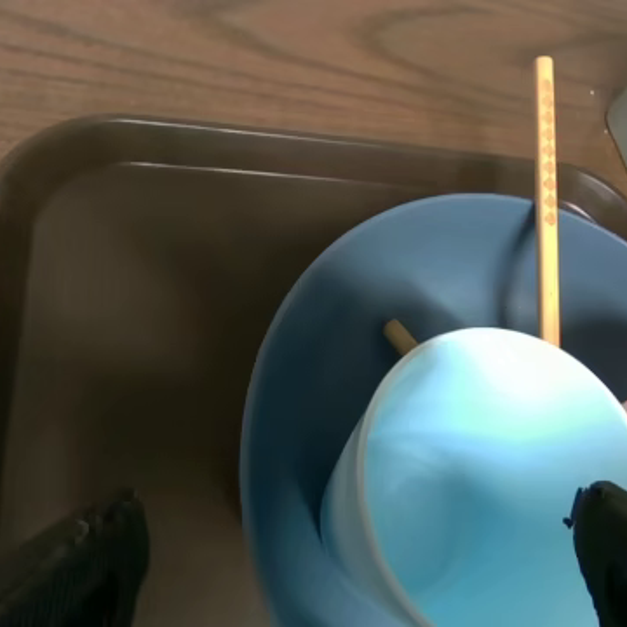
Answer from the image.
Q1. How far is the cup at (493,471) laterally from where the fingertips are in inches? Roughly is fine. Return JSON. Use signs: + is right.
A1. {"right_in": 2}

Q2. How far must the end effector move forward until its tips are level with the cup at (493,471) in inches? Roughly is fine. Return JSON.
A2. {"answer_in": 3}

